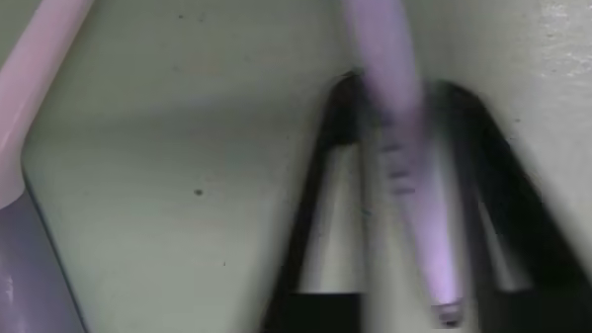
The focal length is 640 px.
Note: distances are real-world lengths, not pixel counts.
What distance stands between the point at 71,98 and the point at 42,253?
1.33 inches

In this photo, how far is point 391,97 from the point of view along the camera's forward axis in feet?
0.42

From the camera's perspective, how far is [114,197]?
0.14 m

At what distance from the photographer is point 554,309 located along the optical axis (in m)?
0.10

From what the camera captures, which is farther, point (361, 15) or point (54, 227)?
point (54, 227)

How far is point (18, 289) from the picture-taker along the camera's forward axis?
13.3cm

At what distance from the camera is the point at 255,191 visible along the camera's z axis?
5.40 inches

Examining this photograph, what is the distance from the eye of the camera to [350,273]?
17.3 centimetres

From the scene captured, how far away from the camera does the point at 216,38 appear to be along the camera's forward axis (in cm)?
11.9

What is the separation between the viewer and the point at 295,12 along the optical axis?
0.378 feet

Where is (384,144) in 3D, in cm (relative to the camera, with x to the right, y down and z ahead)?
(2.1, -0.5, 14.5)

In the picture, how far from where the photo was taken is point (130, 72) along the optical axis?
123 mm

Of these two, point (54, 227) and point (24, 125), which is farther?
point (54, 227)

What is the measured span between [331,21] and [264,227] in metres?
0.05

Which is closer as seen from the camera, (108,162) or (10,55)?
(10,55)

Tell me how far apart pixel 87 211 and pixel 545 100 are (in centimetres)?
9.8

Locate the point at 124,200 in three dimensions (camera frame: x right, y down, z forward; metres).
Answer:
(-0.036, 0.007, 0.140)

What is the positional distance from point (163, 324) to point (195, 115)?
0.06 meters

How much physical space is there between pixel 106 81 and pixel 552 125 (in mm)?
89

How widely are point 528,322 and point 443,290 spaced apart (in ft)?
0.24

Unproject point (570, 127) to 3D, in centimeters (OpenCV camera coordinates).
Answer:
(5.6, -0.8, 12.5)
